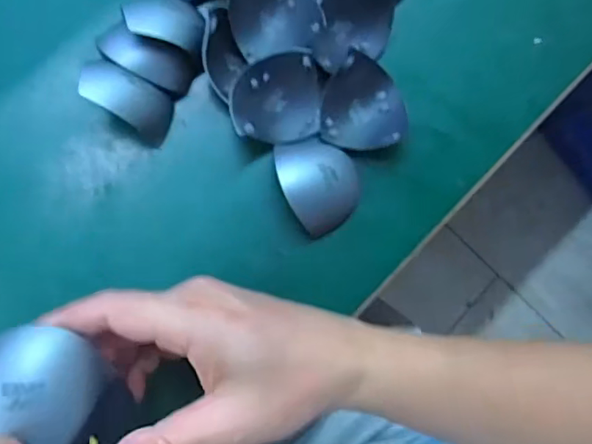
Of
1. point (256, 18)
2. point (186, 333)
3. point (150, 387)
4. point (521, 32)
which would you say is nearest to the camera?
point (186, 333)

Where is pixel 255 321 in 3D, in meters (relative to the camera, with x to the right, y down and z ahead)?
(-0.019, 0.047, 0.265)

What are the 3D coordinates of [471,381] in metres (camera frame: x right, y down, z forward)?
(0.095, 0.086, 0.303)

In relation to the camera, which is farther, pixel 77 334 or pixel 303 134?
pixel 303 134

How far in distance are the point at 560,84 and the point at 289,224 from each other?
218 mm

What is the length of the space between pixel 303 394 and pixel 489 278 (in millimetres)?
893

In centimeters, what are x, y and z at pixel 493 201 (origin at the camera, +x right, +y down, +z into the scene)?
(41.0, -4.3, 115.7)

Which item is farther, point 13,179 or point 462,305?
point 462,305

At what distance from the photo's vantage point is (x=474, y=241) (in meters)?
1.173

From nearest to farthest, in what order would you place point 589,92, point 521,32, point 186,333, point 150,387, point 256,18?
point 186,333
point 150,387
point 256,18
point 521,32
point 589,92

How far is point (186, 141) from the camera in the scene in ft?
1.154

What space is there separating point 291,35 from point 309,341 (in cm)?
19.7

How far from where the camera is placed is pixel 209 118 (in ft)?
1.160

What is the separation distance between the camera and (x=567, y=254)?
1.126 meters

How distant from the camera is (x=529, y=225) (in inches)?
46.28

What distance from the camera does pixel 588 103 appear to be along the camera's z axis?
100.3 cm

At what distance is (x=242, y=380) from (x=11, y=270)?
194 millimetres

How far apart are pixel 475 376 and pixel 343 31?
23.2cm

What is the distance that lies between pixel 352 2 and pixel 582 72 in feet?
0.574

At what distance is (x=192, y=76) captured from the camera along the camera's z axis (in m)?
0.349

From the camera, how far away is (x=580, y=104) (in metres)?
1.015

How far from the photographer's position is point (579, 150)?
3.525 ft
